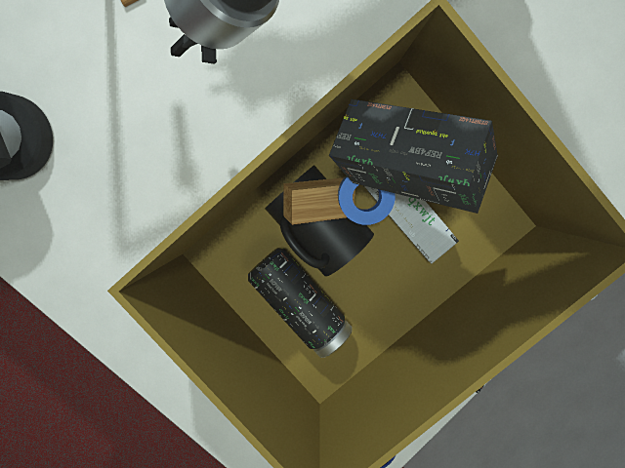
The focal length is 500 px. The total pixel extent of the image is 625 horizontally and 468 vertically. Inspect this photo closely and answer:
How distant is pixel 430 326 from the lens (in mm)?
646

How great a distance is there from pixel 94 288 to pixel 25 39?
340mm

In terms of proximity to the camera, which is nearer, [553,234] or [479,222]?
[553,234]

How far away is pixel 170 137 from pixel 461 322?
1.446ft

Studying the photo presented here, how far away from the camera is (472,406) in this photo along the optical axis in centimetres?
124.3

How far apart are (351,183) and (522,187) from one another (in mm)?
219

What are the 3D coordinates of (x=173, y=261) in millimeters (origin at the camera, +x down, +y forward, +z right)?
(35, 628, -176)

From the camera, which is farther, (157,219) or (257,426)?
(157,219)

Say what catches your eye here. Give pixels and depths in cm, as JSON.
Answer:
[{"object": "block", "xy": [312, 201], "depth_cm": 54.8}, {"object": "jar", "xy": [300, 302], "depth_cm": 61.8}, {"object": "box", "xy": [417, 153], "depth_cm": 43.2}]

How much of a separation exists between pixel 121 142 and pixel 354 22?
0.345 metres

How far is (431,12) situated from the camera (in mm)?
430

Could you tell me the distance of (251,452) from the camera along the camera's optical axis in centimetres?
71.4

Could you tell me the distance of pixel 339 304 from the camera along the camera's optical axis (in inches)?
26.85

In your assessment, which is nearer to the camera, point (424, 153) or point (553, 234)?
point (424, 153)

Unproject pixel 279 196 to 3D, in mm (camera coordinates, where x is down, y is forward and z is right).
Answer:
(-44, 584, -39)

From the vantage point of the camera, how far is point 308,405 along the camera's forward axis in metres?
0.658

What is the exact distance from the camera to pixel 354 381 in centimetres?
67.7

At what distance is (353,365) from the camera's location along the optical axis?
27.25 inches
